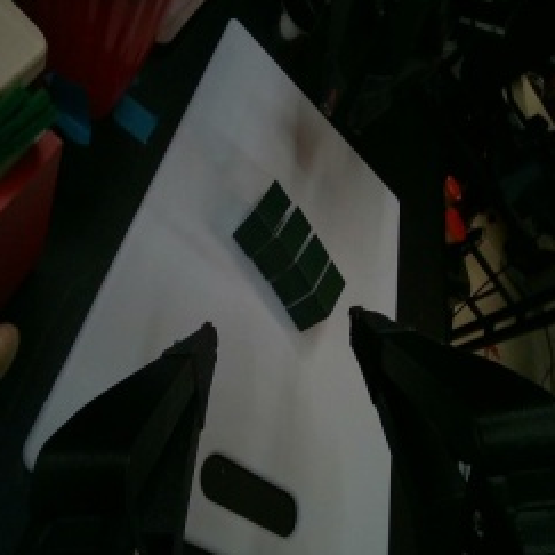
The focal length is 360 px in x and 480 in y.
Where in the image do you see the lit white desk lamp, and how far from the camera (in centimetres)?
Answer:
Not in view
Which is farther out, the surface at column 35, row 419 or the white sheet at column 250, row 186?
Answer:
white sheet at column 250, row 186
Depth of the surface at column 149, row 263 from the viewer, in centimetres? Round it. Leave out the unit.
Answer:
25
